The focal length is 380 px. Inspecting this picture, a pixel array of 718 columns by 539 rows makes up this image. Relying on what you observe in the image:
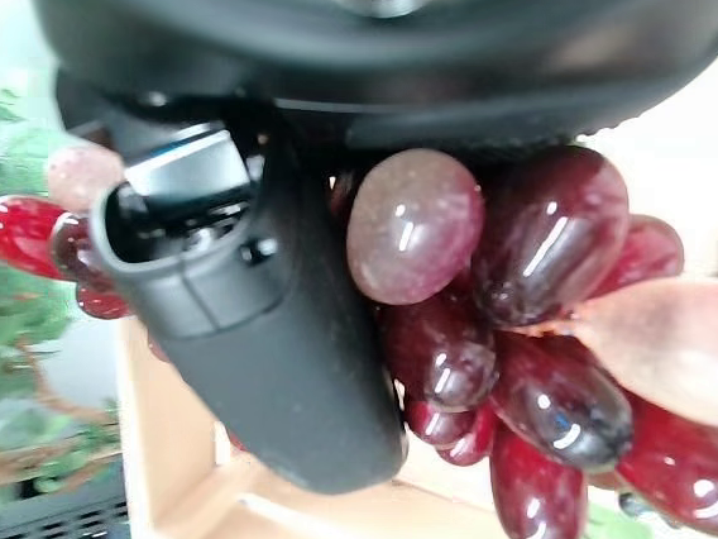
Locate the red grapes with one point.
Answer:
(523, 319)

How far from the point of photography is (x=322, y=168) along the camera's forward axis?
0.069m

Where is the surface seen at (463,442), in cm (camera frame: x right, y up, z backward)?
(2.6, -4.4, -9.3)

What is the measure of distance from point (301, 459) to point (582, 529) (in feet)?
0.207

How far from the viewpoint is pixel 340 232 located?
0.069 metres

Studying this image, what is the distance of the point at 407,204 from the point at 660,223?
58 mm

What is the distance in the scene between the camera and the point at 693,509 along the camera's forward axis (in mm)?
63

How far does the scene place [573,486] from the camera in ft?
0.249

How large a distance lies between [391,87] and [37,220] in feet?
0.336

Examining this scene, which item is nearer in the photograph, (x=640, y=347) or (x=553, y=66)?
(x=553, y=66)

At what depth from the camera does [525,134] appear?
0.205ft

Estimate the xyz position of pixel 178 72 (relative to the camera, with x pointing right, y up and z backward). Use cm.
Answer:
(-2.2, 2.4, -4.8)

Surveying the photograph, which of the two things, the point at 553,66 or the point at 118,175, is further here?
the point at 118,175

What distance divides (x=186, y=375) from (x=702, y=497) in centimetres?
9.3

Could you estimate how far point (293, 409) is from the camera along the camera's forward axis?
6.9 centimetres

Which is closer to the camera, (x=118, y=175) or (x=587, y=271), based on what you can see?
(x=587, y=271)

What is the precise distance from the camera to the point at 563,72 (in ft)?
0.165

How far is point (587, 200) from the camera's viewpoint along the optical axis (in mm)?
60
